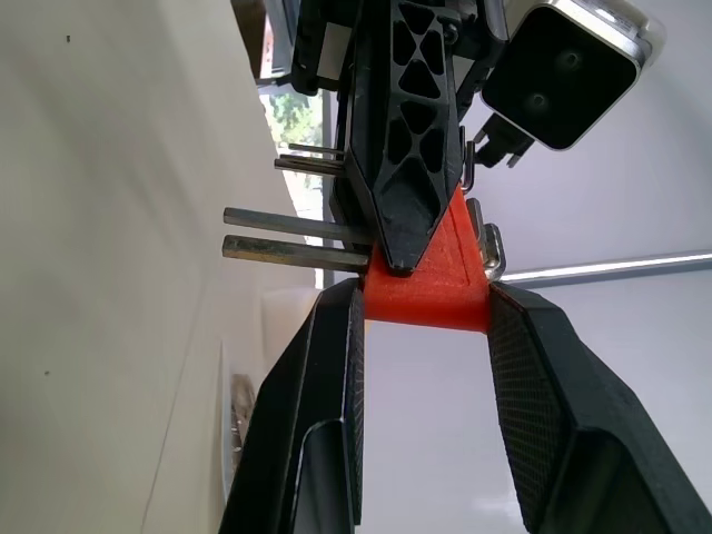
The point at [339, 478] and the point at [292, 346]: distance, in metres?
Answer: 0.022 m
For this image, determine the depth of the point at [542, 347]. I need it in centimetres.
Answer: 6.9 cm
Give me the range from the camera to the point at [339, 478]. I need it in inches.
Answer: 2.5 in
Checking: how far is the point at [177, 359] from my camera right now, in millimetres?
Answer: 311 mm
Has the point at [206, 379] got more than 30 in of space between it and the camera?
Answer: nope
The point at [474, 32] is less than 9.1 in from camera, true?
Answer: yep
